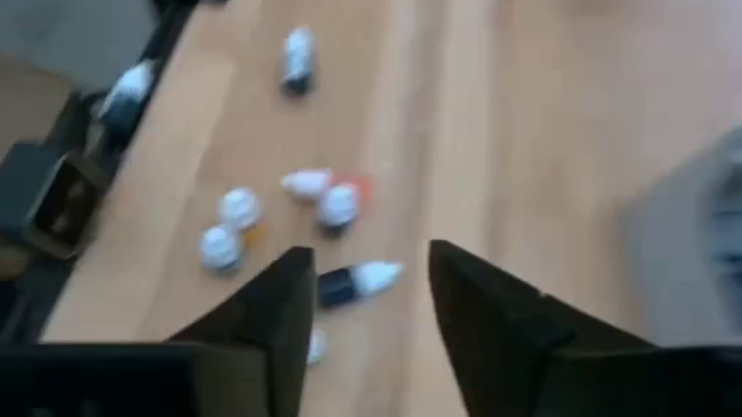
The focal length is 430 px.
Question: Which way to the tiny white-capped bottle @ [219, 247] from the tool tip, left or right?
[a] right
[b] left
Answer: b

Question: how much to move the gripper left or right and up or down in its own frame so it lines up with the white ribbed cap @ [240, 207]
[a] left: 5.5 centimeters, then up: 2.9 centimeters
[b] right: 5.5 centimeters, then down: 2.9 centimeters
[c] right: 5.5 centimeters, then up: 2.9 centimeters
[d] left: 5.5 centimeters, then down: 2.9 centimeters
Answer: d

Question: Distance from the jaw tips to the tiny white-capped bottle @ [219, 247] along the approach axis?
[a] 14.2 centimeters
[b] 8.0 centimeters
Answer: b

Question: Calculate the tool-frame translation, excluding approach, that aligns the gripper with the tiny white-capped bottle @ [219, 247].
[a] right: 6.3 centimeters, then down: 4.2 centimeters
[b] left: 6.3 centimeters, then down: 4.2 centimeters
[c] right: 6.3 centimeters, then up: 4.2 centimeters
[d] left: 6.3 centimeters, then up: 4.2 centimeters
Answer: b

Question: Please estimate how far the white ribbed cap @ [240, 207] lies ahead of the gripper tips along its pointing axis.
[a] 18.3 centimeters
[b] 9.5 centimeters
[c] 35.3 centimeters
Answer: b

